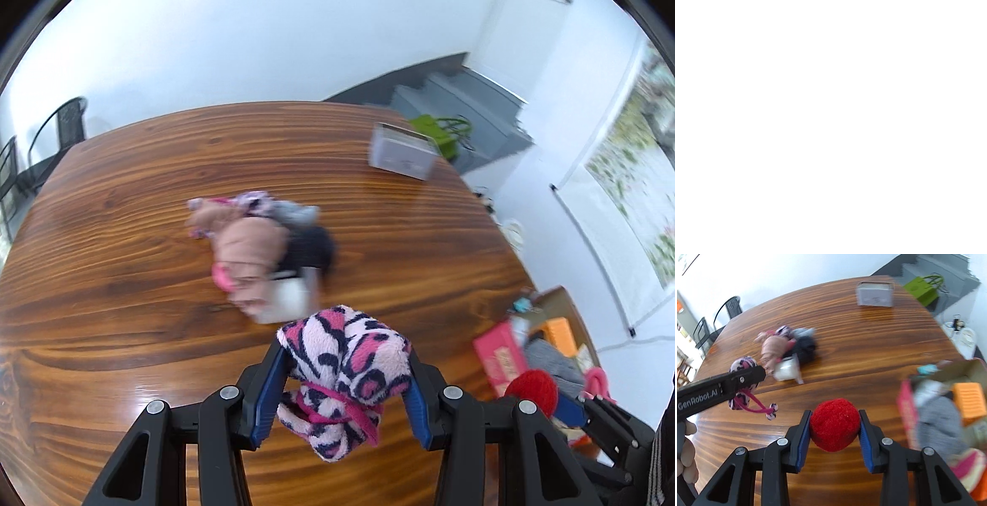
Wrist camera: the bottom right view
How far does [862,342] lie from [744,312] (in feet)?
2.566

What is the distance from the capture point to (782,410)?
0.847ft

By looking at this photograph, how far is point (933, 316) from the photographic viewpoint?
313mm

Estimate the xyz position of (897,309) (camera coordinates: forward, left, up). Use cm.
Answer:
(35.8, -19.3, 20.6)

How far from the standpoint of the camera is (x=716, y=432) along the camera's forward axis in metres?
0.262

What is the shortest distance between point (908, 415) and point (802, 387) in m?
0.195

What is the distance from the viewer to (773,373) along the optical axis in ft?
0.868

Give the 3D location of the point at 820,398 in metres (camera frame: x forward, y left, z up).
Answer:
(0.255, 0.020, -0.033)

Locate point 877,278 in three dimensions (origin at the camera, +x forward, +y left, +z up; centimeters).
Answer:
(53.6, -21.6, 48.0)

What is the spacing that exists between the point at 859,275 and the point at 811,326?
1.616 metres

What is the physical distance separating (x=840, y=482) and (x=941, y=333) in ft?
1.278

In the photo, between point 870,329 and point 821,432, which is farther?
point 870,329

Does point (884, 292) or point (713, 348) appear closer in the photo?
point (884, 292)

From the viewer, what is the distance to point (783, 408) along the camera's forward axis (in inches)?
10.25

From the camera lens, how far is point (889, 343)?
11.40 inches

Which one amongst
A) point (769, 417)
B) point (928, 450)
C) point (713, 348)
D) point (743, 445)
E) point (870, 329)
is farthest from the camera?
point (713, 348)

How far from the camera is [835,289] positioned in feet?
1.708

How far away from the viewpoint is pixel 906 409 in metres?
0.174

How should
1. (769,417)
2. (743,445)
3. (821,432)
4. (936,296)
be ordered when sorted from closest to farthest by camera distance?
(821,432) → (769,417) → (743,445) → (936,296)

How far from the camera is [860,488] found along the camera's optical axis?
0.516 feet

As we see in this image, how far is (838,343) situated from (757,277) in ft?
6.723

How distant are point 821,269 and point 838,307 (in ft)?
4.964

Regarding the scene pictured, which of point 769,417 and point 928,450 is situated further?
point 769,417
